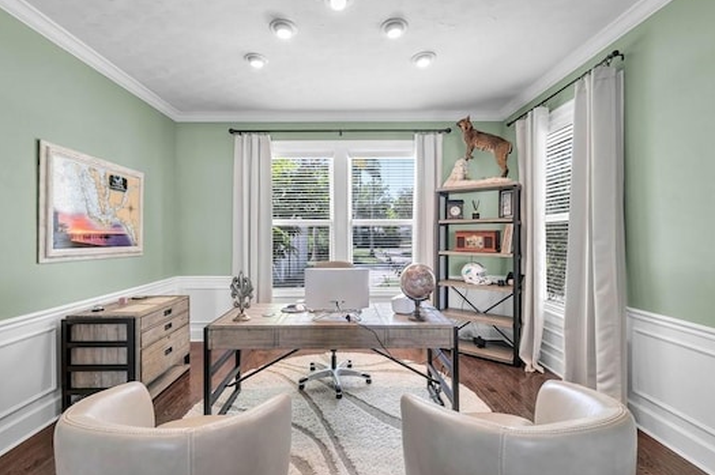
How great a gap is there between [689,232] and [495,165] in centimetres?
227

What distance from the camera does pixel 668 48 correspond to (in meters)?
2.14

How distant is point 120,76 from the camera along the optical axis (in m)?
3.02

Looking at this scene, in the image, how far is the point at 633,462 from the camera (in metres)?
0.95

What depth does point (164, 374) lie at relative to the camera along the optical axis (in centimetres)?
291

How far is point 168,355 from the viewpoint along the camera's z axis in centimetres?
279

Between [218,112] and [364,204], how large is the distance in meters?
2.04

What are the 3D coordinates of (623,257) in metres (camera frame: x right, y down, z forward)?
(1.79, 0.14, 2.39)

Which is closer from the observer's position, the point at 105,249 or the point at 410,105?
the point at 105,249

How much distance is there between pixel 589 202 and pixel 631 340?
99 centimetres

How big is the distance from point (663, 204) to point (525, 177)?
4.64 feet

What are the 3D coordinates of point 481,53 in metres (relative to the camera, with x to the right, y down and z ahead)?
(1.00, -1.50, 2.84)

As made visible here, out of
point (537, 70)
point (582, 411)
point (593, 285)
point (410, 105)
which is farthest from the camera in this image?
point (410, 105)

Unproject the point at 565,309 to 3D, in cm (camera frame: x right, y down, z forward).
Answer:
(163, 57, 277)

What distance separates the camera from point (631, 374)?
94.6 inches

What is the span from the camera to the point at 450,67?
3051mm

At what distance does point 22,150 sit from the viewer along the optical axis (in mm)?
2114

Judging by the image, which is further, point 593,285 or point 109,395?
point 593,285

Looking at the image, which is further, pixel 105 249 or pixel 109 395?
pixel 105 249

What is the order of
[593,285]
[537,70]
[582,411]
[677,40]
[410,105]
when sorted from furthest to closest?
1. [410,105]
2. [537,70]
3. [593,285]
4. [677,40]
5. [582,411]

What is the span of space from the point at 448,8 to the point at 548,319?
9.18 feet

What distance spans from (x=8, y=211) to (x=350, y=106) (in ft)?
10.1

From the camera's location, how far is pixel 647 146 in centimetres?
228
